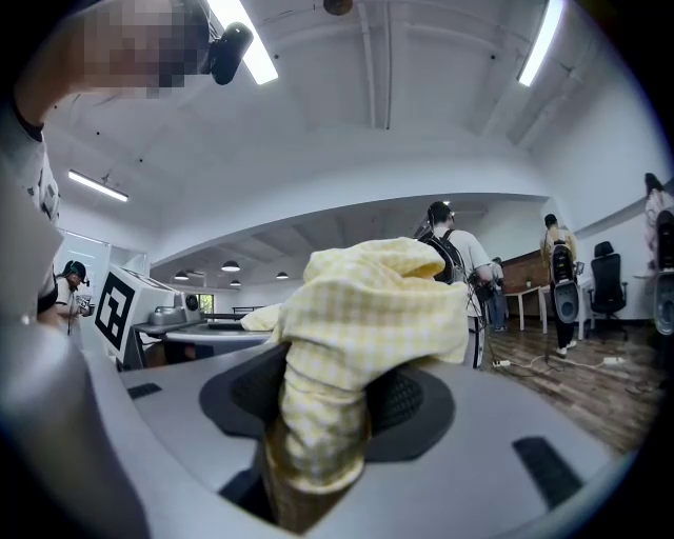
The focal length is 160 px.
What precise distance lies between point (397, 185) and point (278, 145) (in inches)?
70.71

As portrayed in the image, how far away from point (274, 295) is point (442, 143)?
23.541 feet

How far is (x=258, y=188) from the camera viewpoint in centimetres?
186.0

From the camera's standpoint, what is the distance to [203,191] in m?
2.122

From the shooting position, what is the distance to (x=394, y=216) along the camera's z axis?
4.212 metres

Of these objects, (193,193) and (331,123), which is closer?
(331,123)

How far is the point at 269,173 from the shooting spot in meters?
1.870

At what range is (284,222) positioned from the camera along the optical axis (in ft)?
5.902

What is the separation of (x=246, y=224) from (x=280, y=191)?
0.590m

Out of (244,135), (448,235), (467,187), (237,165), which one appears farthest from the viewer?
(237,165)

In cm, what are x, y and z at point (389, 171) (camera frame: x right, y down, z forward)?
(63.4, -109.8, 155.2)

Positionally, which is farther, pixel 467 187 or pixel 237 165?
pixel 237 165

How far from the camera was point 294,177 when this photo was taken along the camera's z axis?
1778 millimetres

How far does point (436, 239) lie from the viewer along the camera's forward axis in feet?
2.606

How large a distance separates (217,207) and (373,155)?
2.259 meters

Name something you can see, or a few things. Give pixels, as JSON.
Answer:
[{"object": "cloth", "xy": [370, 304]}]

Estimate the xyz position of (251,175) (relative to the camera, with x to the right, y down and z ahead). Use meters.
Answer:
(-1.154, -1.343, 1.929)

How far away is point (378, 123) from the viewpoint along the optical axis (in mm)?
1640
